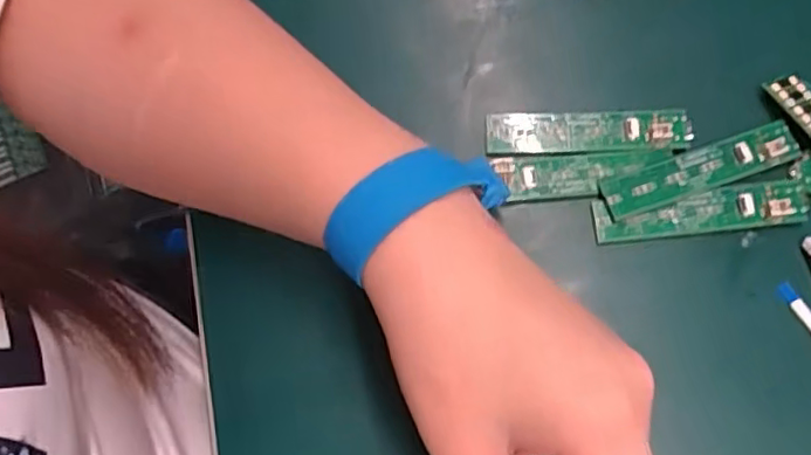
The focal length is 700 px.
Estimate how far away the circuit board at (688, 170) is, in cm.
28.1
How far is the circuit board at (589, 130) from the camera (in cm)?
28.7
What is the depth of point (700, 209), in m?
0.274
